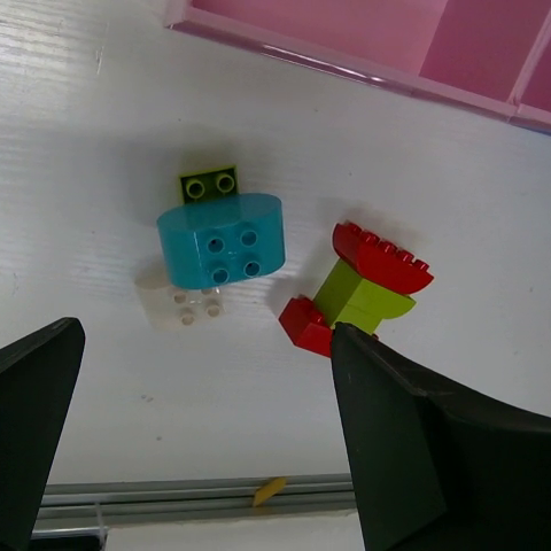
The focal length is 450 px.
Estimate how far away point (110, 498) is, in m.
0.352
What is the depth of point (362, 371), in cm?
11.2
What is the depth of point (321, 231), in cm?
28.5
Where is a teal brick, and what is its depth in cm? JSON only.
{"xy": [222, 241], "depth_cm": 20.7}
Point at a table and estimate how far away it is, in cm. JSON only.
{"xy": [208, 436], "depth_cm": 34.4}
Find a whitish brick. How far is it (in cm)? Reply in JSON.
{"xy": [183, 302], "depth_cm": 26.2}
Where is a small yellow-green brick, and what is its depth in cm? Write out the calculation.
Location: (209, 185)
Edge pixels: (181, 190), (235, 180)
Size in pixels = √((235 - 181)² + (190 - 180)²) = 55 px
True size ≈ 2.9 cm
Distance = focal length · true size / size in pixels = 450 · 2.9 / 55 = 23.7 cm
